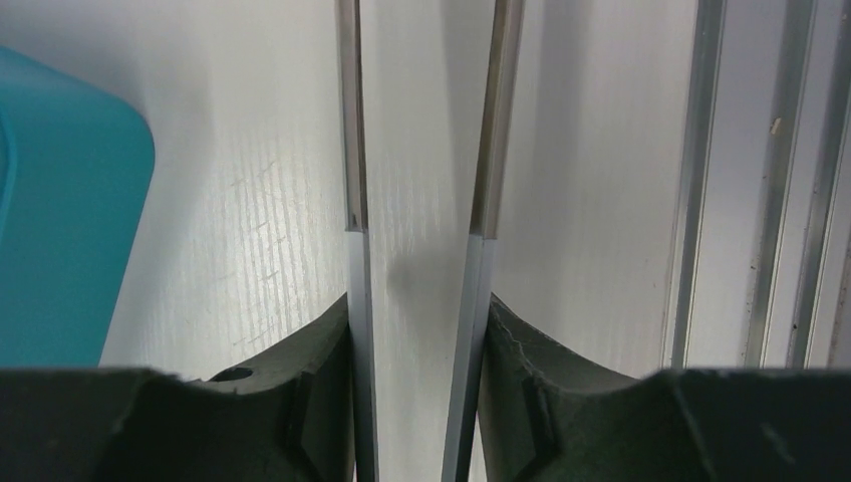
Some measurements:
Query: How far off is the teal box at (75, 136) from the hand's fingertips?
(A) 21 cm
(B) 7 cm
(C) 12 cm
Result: (C)
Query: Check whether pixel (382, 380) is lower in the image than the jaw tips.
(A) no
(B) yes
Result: (B)
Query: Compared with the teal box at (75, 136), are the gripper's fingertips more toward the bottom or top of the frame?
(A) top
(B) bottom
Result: (B)
